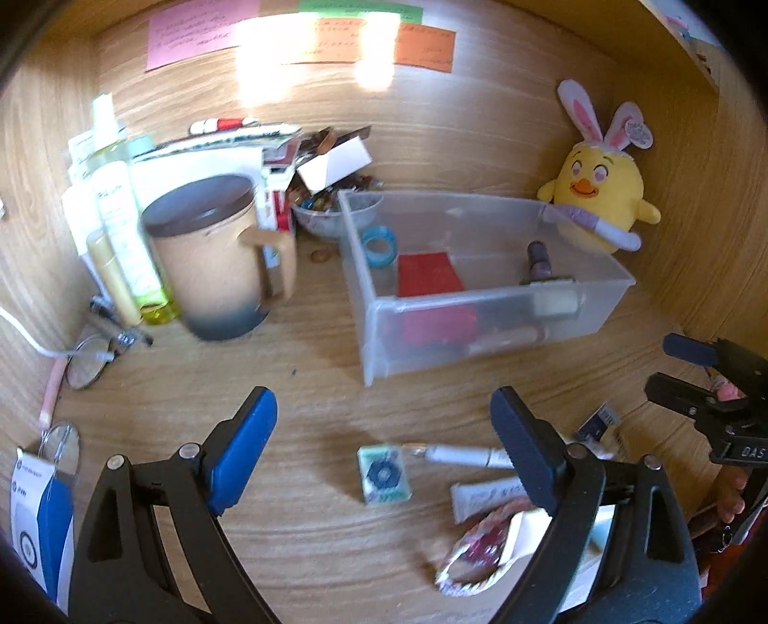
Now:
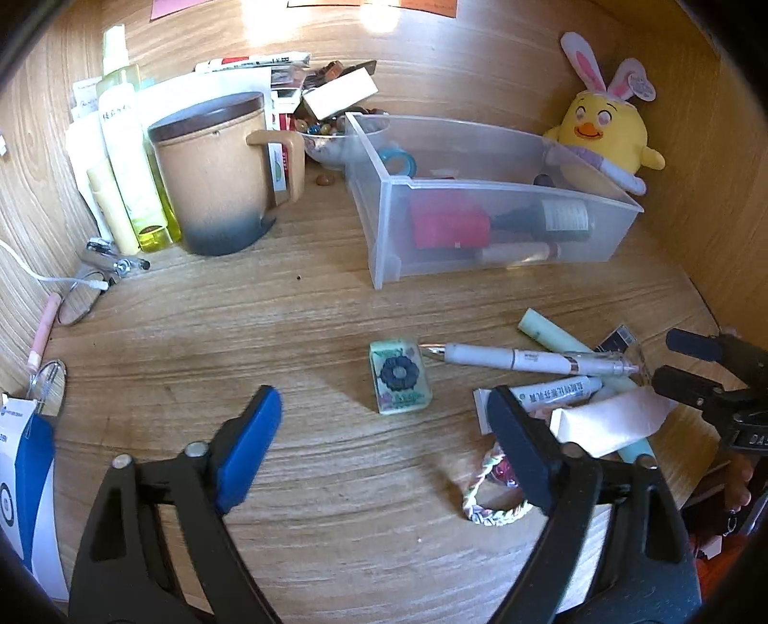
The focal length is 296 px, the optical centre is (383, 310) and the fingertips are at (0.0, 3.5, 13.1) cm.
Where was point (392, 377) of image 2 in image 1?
[377, 478]
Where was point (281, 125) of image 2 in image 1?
[274, 204]
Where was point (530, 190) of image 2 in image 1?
[515, 294]
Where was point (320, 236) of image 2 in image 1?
[315, 325]
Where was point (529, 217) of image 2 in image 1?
[517, 306]
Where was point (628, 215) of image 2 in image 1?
[618, 290]
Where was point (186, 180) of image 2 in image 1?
[182, 275]
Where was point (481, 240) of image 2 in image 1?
[467, 337]
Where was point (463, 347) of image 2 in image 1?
[443, 448]
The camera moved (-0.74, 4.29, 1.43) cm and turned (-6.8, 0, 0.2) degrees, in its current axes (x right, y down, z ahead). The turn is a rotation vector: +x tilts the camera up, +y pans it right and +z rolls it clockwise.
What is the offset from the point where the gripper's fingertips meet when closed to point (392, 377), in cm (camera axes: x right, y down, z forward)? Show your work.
Same point in image 1: (377, 478)
Lens distortion: too large to triangulate
Estimated depth ~ 13.9 cm
Right of the camera = (x - centre x) * depth / focal length = (392 - 383) * 13.9 / 296 = 0.4 cm
Down from the camera = (y - centre y) * depth / focal length = (377 - 310) * 13.9 / 296 = 3.1 cm
Offset = (right, down, depth) - fingertips = (0.4, 3.1, 13.9) - (0.0, 3.5, 13.1) = (0.4, -0.4, 0.8) cm
Between the fingers? maybe
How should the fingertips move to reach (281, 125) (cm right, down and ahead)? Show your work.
Same point in image 1: (274, 204)
Lens distortion: too large to triangulate
Estimated depth ~ 22.7 cm
Right of the camera ~ -9.7 cm
Down from the camera ~ -17.5 cm
Offset = (right, down, depth) - fingertips = (-9.7, -17.5, 22.7) - (0.0, 3.5, 13.1) = (-9.7, -21.0, 9.6) cm
Between the fingers? no
